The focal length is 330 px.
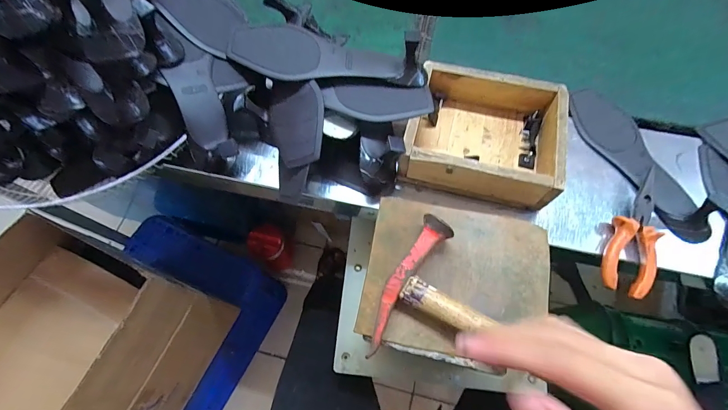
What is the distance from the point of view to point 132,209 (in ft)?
4.07

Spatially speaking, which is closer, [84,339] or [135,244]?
[84,339]

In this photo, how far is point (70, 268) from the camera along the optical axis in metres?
0.62

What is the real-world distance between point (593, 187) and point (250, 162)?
0.45 m

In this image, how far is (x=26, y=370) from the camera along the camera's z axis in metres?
0.57

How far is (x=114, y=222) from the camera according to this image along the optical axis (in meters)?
1.19

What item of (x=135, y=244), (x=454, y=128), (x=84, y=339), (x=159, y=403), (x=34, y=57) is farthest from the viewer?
(x=135, y=244)

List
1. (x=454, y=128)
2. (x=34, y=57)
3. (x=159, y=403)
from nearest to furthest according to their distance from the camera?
(x=34, y=57)
(x=454, y=128)
(x=159, y=403)

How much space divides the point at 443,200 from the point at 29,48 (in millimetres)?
445

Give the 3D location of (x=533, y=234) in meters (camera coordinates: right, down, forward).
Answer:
(0.184, 0.032, 0.362)

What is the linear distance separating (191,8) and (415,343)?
47.4 cm

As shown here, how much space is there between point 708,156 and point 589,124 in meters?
0.15

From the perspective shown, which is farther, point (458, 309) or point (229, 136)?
point (229, 136)

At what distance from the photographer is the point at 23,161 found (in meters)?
0.41

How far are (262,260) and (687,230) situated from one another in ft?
3.15

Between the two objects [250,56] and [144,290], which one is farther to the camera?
[144,290]

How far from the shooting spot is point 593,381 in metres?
0.15

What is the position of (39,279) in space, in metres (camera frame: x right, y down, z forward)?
(-0.597, 0.136, 0.613)

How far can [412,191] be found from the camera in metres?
0.43

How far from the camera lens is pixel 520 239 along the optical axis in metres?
0.36

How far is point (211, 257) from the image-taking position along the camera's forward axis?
3.071 ft

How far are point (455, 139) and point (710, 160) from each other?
0.33 metres

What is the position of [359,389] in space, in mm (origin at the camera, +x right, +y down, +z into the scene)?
(-7, 302, 547)
